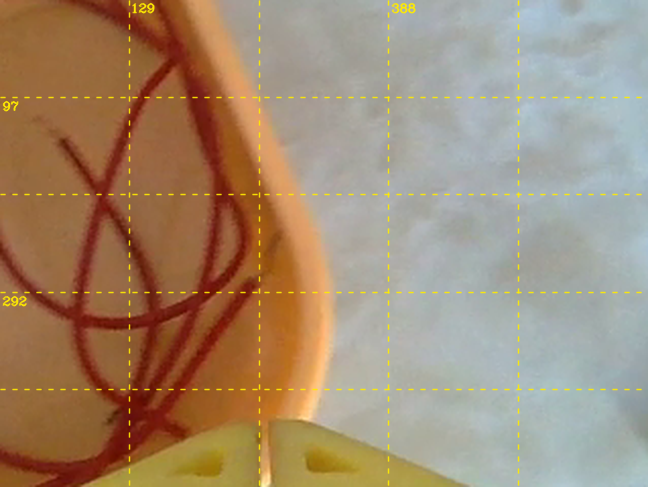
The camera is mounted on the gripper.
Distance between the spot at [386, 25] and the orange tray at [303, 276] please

115 mm

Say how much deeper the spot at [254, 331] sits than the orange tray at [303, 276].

59 mm

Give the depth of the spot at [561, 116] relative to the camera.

236 mm

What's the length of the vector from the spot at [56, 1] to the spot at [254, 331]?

128 mm

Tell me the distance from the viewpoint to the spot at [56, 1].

251 mm

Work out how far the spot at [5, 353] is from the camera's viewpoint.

225 mm

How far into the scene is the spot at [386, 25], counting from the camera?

246 mm

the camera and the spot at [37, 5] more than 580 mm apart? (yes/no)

no

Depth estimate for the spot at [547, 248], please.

227 mm

